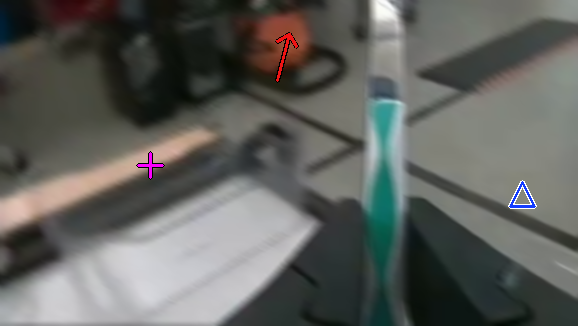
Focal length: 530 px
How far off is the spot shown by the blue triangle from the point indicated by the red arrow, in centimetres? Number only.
172
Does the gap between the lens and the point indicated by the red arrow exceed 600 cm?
Nope
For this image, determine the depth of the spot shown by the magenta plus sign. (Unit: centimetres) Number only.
69
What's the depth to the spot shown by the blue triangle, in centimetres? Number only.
201
